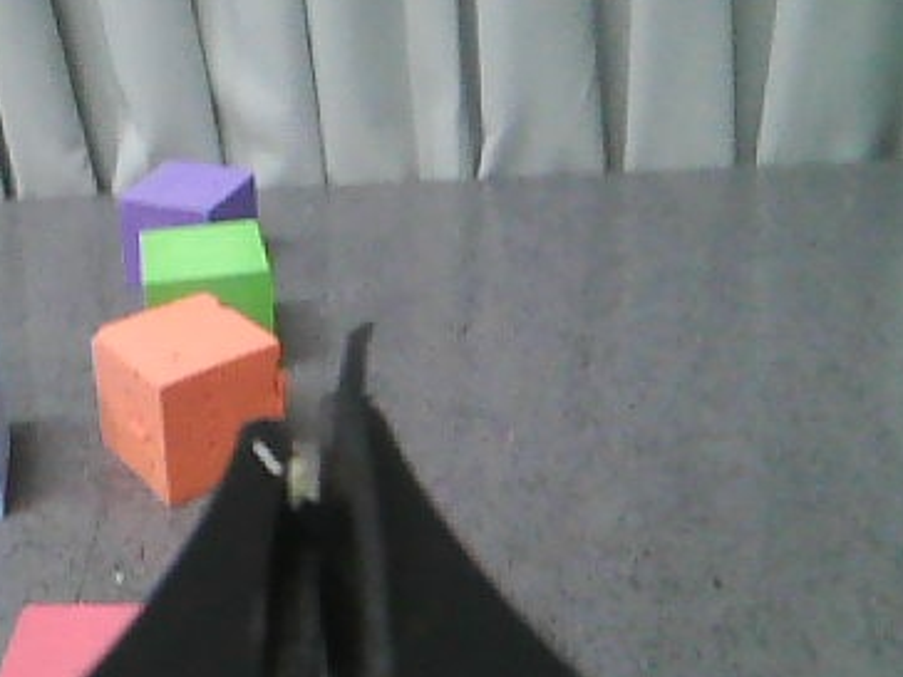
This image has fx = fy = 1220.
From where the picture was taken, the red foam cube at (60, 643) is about 36.3 cm away.
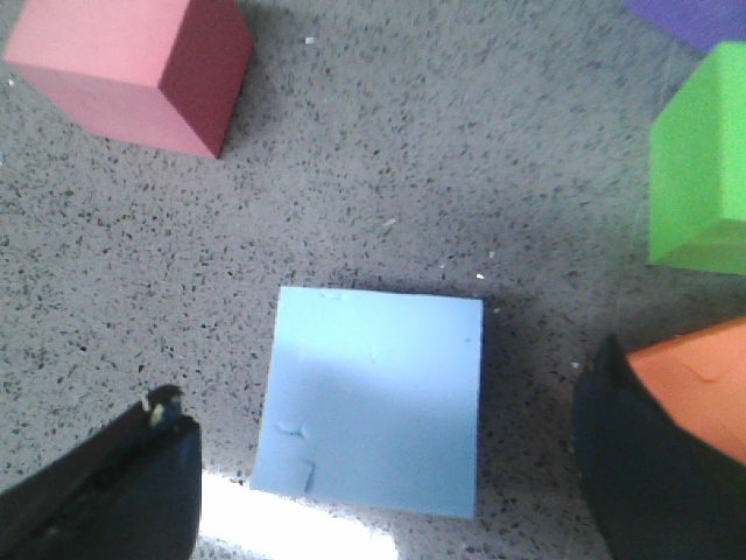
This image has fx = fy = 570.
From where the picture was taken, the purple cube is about 24.2 cm away.
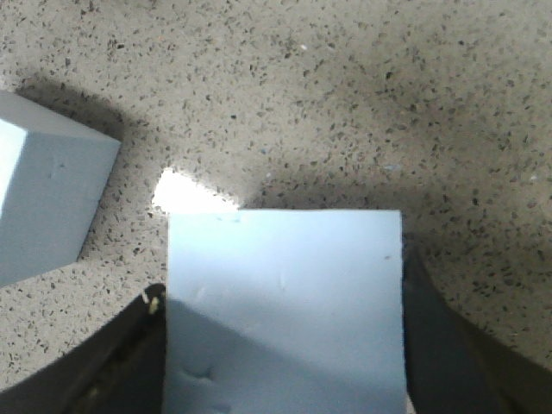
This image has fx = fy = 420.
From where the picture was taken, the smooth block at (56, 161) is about 15.1 cm away.
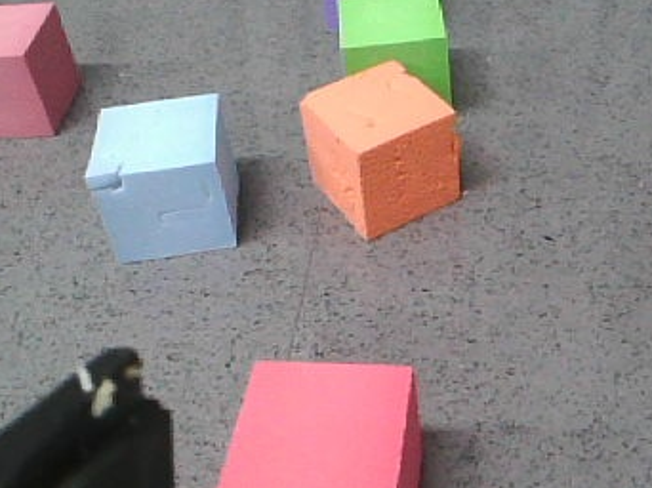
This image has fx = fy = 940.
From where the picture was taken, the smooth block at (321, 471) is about 32.4 cm away.
